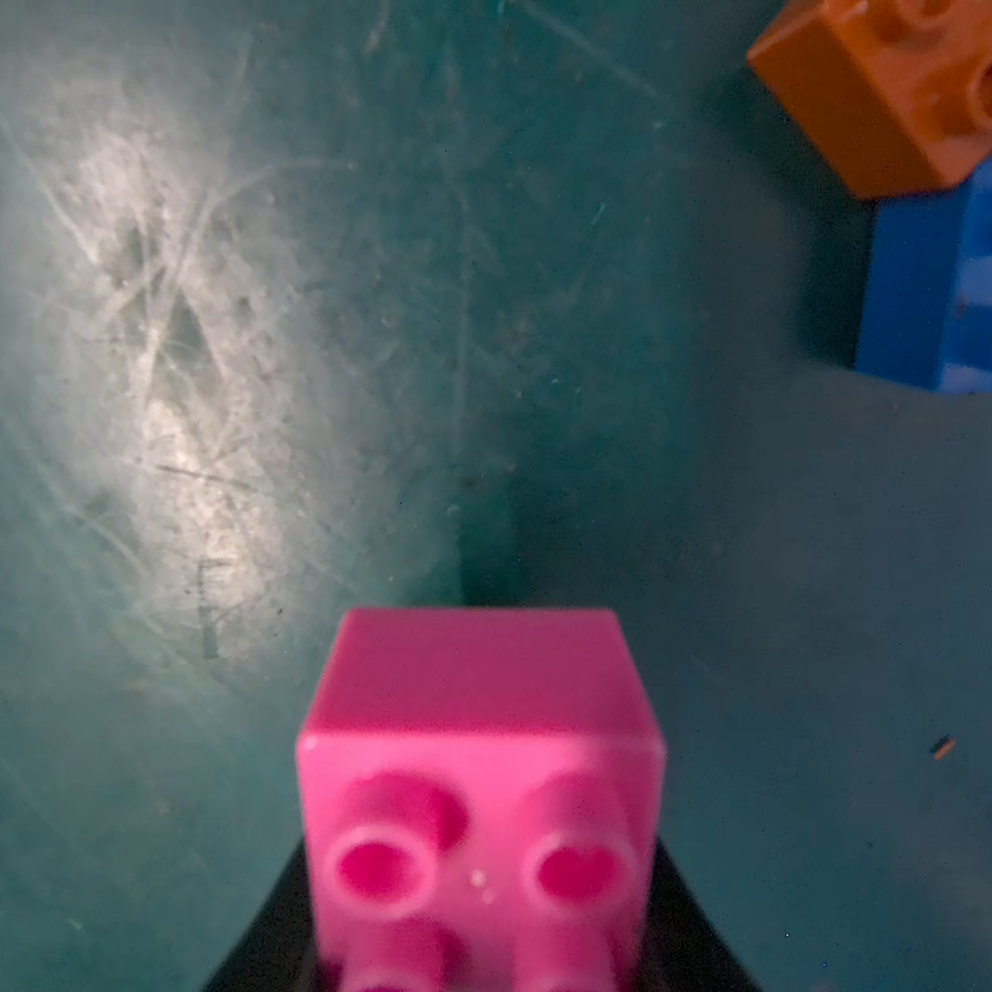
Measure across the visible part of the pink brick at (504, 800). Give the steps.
True size: about 4.0 cm
Edge pixels: (302, 800), (659, 800)
Apparent size = 659 - 302 = 357 px
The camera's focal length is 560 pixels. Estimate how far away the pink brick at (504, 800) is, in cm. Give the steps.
Distance = focal length * true size / apparent size = 560 * 4.0 / 357 = 6.3 cm
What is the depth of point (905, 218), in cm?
9.3
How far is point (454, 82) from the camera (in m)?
0.09
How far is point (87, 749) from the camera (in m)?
0.12
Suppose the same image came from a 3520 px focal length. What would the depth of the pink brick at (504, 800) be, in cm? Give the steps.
Distance = focal length * true size / apparent size = 3520 * 4.0 / 357 = 39.4 cm
